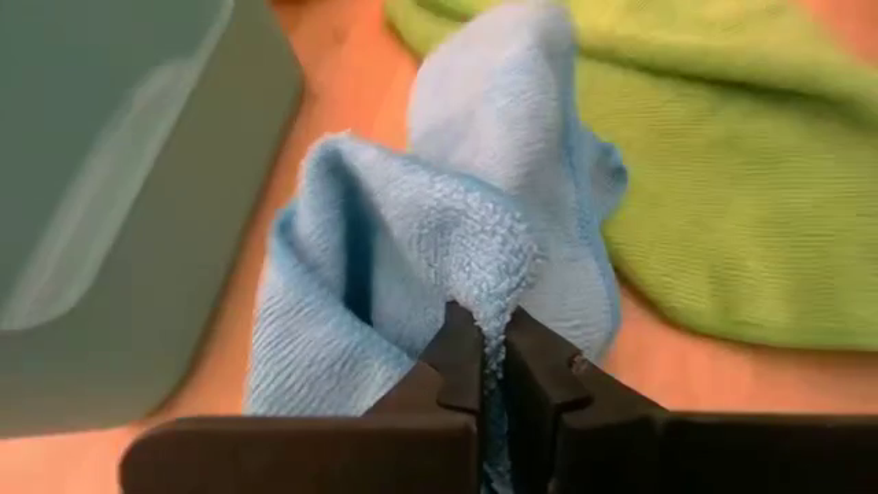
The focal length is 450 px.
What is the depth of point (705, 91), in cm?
20.2
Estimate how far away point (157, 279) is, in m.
0.19
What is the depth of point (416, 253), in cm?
11.3
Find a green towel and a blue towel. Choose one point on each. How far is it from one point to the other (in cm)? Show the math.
Green towel: pixel (727, 96), depth ≈ 19.7 cm
Blue towel: pixel (461, 220), depth ≈ 10.5 cm
Offset across the image ≈ 13.8 cm
Depth offset = 19.7 - 10.5 = 9.2 cm
Distance = sqrt(offset across the image^2 + depth offset^2) = sqrt(13.8^2 + 9.2^2) = 16.6 cm
